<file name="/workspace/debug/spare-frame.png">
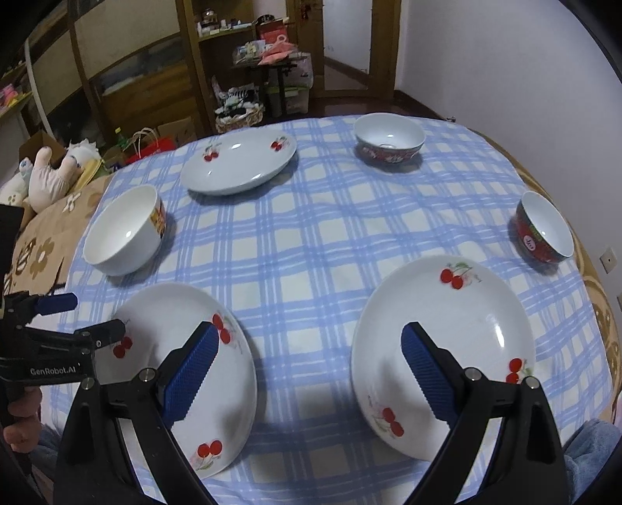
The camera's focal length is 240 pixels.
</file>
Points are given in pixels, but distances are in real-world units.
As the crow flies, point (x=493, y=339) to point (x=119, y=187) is 64.3 cm.
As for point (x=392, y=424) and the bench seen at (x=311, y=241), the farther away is the bench seen at (x=311, y=241).
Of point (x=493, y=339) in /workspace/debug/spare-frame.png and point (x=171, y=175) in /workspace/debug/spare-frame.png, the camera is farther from point (x=171, y=175) in /workspace/debug/spare-frame.png.
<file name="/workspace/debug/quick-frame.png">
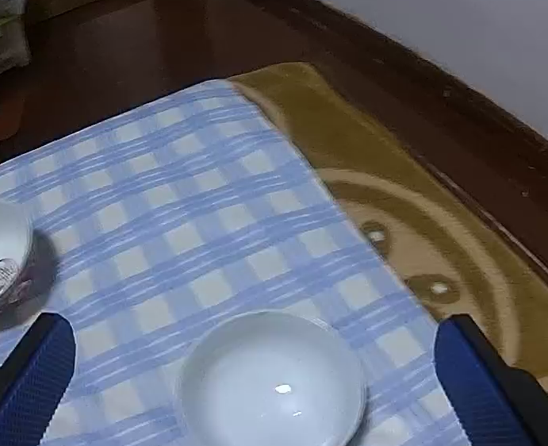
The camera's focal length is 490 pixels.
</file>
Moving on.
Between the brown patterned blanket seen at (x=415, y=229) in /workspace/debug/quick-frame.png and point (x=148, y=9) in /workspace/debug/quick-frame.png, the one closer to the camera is the brown patterned blanket seen at (x=415, y=229) in /workspace/debug/quick-frame.png.
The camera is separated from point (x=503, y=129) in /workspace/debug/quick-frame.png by 111.6 cm.
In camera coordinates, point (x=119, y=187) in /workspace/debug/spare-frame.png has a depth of 36.1 cm.
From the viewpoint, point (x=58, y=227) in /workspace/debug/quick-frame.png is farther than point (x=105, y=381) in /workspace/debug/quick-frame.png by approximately 10.0 cm.
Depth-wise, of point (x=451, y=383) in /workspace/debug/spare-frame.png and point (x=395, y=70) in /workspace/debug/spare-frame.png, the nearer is point (x=451, y=383) in /workspace/debug/spare-frame.png.
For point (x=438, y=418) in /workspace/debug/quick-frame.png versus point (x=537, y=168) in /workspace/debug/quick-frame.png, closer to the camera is point (x=438, y=418) in /workspace/debug/quick-frame.png.
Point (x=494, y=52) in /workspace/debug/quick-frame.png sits 104.6 cm from the camera.
